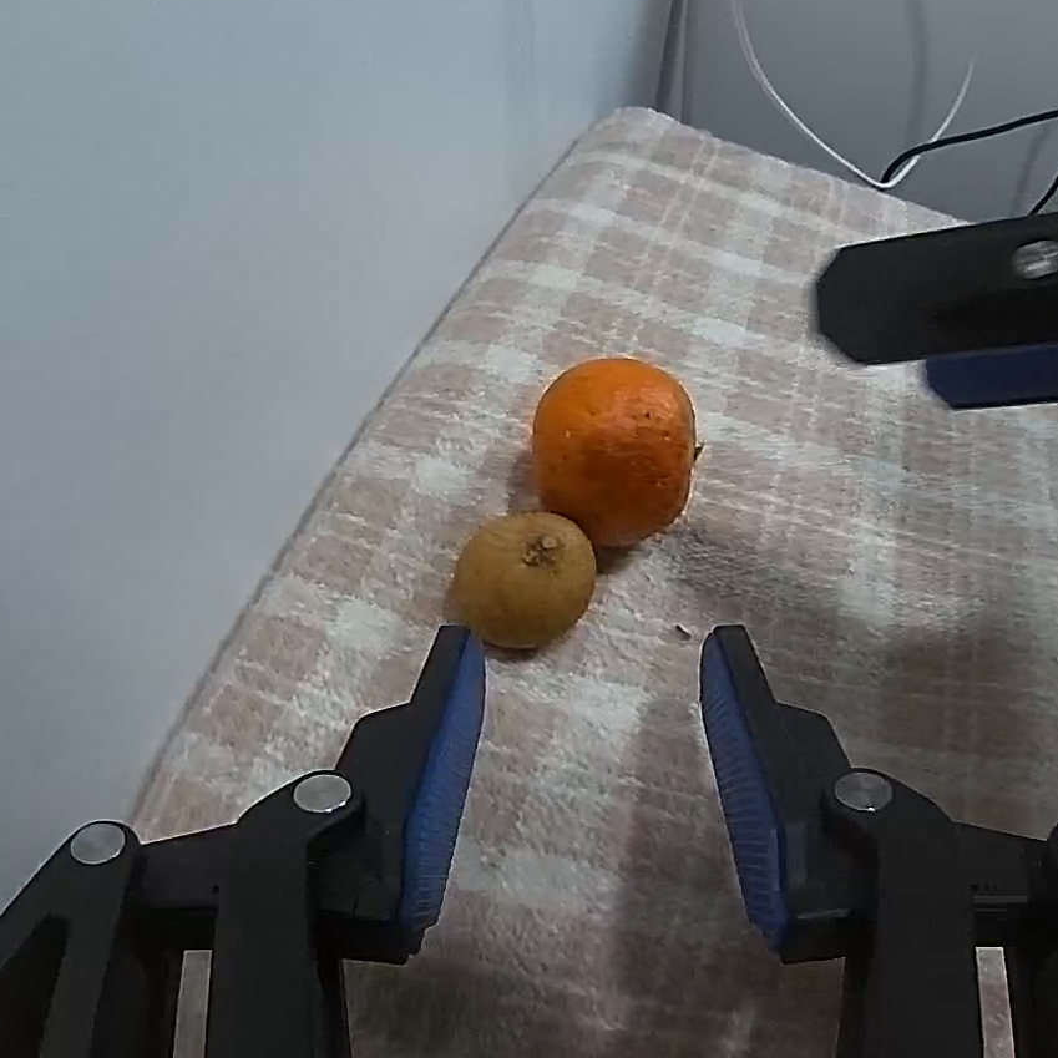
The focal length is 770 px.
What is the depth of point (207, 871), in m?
0.065
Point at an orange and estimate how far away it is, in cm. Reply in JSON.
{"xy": [611, 429], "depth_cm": 14.5}
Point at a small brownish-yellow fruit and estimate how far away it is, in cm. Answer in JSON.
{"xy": [521, 587], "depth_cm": 13.6}
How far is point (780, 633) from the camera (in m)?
0.155
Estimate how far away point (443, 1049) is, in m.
0.093
